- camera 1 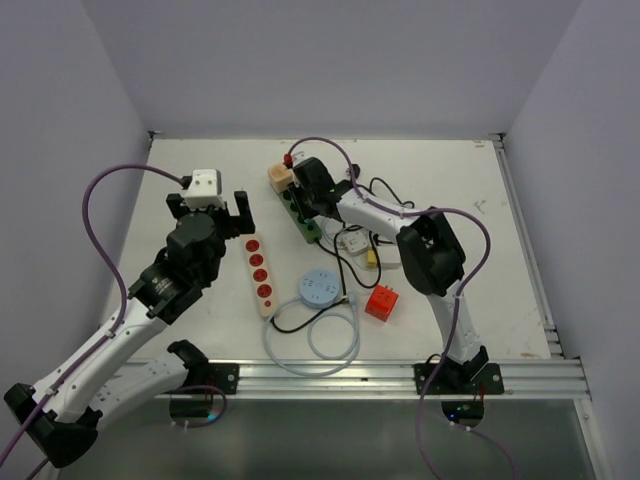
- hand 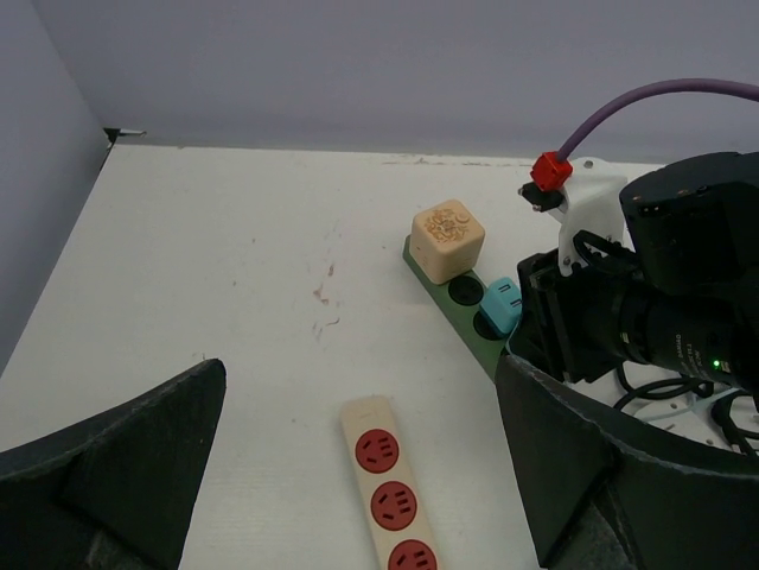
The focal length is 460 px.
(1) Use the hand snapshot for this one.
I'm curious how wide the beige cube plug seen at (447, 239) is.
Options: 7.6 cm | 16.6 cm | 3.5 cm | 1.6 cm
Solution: 7.6 cm
